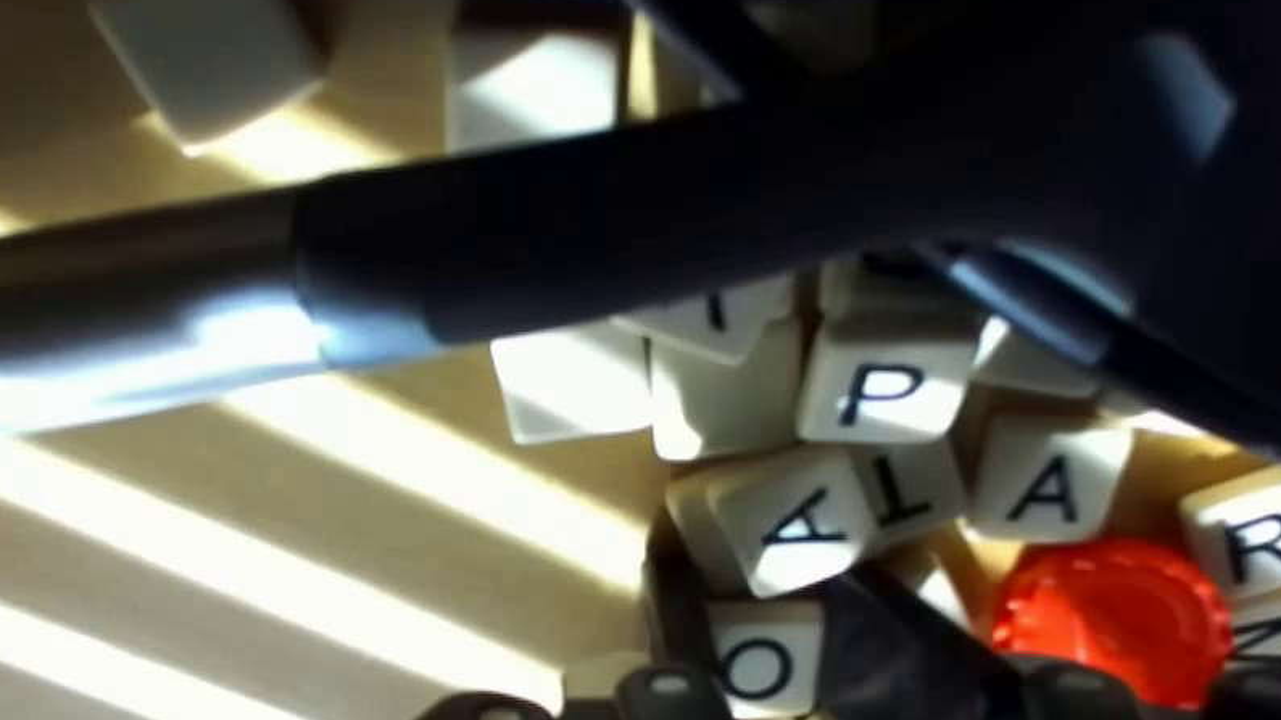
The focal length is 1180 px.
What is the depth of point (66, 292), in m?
0.109
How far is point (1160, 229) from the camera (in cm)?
12.2
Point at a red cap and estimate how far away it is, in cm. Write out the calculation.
Location: (1109, 606)
Edges: (1013, 574), (1230, 650)
Span in the image = sqrt((1230 - 1013)**2 + (650 - 574)**2) = 230 px
Actual span ~ 3.2 cm
Distance from the camera = focal length * actual span / span in the image = 1180 * 3.2 / 230 = 16.4 cm
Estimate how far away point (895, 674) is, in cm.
13.8
